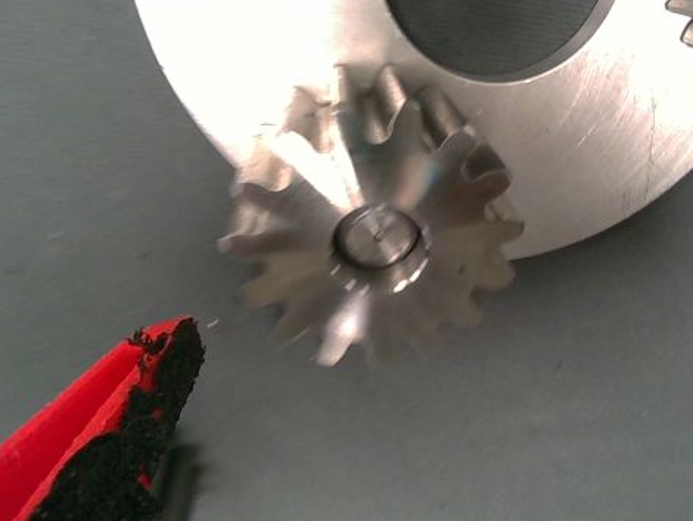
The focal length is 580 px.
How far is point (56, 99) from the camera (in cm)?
10.9
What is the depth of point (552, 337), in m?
0.163
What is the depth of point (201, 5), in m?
0.100
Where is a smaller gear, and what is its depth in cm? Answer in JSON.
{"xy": [375, 217], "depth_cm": 9.4}
